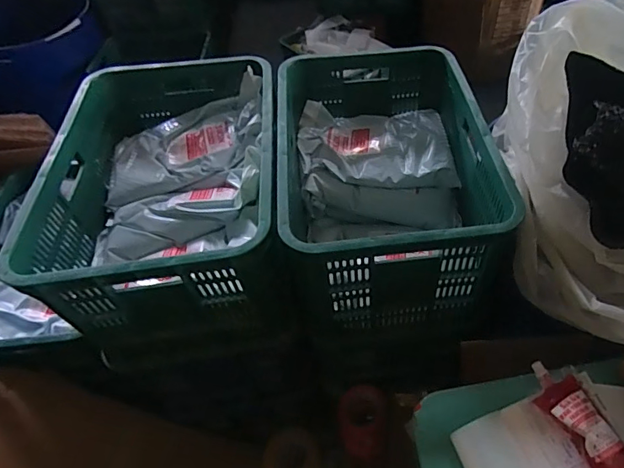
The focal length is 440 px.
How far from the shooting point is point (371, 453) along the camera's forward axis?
1010 mm

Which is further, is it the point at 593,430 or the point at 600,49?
the point at 600,49

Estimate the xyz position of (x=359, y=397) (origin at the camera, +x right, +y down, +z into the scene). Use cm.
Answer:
(11.1, 36.3, 98.6)

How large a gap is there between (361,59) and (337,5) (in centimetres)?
149.1

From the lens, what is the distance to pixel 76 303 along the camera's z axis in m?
0.701

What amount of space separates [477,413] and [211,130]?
0.748m

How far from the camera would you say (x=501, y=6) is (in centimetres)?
194.0

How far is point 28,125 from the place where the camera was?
1283 millimetres

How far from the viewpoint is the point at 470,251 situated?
0.653 m

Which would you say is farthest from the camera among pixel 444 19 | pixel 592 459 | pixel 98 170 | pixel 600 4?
pixel 444 19

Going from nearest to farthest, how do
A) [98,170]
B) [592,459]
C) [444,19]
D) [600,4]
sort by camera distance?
[592,459] < [600,4] < [98,170] < [444,19]

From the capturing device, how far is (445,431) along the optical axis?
605 millimetres

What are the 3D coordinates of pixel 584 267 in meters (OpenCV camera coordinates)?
(0.387, 0.048, 0.577)

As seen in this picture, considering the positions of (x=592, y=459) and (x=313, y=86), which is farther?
(x=313, y=86)

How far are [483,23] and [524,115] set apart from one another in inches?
67.87

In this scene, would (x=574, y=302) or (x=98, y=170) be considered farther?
(x=98, y=170)

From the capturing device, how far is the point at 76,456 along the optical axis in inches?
38.18

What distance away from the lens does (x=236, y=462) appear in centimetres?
107.6

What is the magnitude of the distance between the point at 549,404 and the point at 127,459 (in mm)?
851

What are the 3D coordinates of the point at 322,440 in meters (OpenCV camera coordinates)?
(0.031, 0.488, 1.067)

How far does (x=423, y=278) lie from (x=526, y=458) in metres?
0.294

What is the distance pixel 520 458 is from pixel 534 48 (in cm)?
59.2

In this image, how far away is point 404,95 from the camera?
39.31 inches
